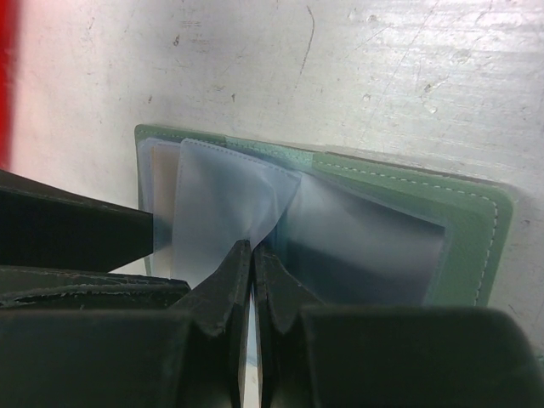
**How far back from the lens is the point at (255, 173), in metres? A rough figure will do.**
0.14 m from the camera.

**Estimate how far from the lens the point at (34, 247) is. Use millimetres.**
Somewhere near 143 mm.

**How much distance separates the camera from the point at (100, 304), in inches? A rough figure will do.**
Somewhere near 4 in.

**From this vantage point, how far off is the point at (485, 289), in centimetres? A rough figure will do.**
Close to 10 cm.

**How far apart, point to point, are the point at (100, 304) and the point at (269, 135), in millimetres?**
80 mm

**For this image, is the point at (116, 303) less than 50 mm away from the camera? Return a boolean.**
False

